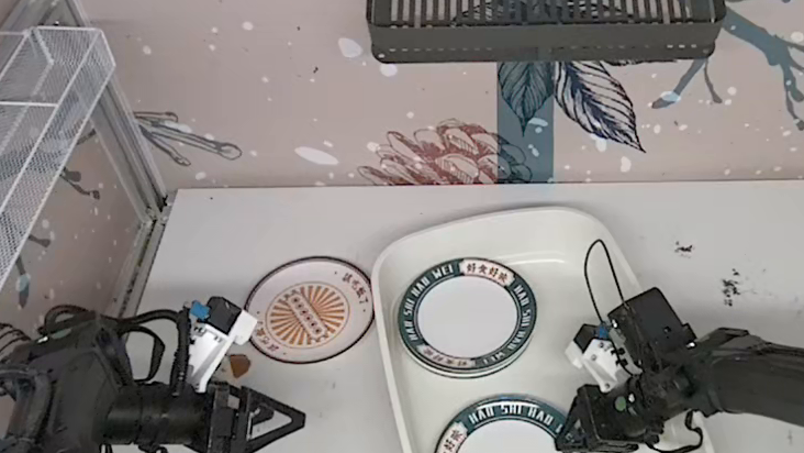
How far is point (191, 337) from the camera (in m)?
0.777
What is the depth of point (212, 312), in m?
0.784
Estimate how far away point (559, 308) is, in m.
1.075
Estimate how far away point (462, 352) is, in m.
1.017
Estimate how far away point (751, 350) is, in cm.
69.9
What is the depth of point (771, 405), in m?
0.651
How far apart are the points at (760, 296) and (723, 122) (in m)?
0.270
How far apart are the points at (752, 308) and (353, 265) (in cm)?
56.4
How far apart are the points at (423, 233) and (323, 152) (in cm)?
28.4
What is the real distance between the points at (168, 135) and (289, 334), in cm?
38.9
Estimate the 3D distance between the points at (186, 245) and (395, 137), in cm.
34.8
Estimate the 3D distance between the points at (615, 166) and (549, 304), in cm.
28.8
